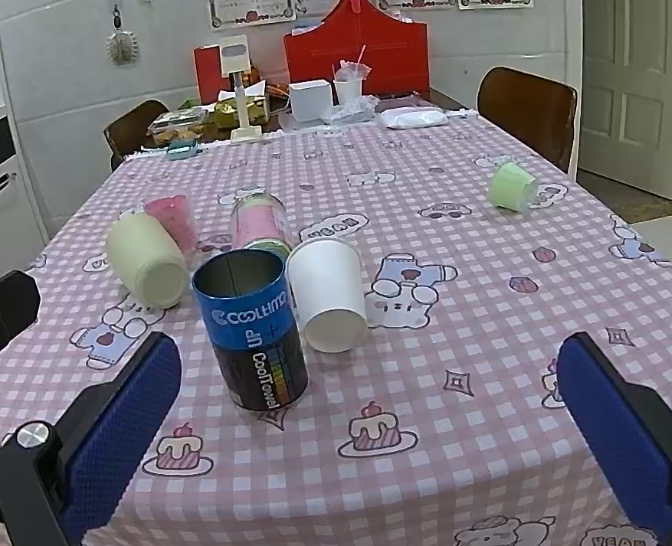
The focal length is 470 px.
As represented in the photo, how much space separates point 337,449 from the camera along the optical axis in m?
0.319

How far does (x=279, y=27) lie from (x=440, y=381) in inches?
53.10

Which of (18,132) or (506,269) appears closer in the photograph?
(506,269)

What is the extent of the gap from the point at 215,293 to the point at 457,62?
1435 millimetres

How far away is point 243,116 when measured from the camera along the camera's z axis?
102.7 centimetres

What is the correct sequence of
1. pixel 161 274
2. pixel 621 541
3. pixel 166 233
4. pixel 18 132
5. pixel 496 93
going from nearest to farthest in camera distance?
pixel 621 541
pixel 161 274
pixel 166 233
pixel 496 93
pixel 18 132

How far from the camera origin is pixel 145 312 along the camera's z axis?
483mm

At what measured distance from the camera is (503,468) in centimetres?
28.4

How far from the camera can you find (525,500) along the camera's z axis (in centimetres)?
29.5

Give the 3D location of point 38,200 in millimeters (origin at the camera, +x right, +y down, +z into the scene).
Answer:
(-1172, -240, 1579)

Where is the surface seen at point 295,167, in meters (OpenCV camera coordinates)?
(-0.073, -0.187, 0.827)

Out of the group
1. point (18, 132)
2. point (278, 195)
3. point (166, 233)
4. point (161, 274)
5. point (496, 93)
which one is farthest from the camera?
point (18, 132)

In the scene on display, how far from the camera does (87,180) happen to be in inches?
61.42

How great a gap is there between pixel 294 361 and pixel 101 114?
1481 millimetres

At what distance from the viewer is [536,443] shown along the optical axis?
29.4 cm

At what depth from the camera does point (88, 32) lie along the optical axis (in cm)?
129.0

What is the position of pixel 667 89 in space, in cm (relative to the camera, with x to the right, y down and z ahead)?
(166.2, -86.6, 180.7)

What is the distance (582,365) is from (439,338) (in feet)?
1.028

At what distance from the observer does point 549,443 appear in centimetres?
29.2

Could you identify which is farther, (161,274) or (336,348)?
(161,274)

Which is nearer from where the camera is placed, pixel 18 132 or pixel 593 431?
pixel 593 431

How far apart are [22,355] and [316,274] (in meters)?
0.333

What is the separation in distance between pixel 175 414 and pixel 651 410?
1.150 feet
